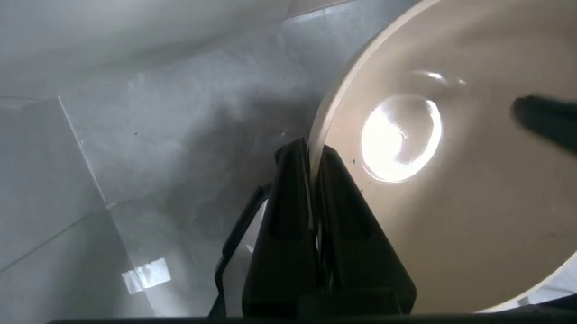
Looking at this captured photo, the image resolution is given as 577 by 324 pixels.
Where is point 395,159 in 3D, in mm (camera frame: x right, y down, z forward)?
(60, -3, 165)

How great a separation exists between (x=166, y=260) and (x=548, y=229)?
67.4 centimetres

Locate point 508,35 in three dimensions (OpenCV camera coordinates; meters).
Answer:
(0.095, -0.056, 0.126)

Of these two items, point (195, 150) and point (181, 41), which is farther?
point (195, 150)

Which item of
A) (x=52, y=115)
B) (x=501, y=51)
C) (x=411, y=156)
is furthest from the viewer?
(x=52, y=115)

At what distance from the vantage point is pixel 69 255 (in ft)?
1.553

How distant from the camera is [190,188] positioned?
0.629m

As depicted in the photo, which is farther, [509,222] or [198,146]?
[198,146]

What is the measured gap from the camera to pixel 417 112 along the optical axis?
0.524 ft

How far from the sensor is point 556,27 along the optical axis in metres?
0.118

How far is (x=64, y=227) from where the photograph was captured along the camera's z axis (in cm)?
47.8

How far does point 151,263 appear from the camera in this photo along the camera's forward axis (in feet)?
2.120

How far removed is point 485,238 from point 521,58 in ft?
0.291

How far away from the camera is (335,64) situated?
628 mm

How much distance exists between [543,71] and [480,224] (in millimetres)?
78

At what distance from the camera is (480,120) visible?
0.154 meters

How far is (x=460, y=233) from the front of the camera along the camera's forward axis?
0.155 m

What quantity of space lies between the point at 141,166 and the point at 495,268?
61.5cm

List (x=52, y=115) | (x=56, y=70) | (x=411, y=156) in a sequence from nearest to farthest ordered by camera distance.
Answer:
(x=411, y=156) → (x=56, y=70) → (x=52, y=115)

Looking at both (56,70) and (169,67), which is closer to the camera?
(56,70)

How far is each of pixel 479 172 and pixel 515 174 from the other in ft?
0.052

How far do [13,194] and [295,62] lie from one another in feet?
1.686

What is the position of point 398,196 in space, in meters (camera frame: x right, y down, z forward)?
(0.062, 0.018, 0.165)
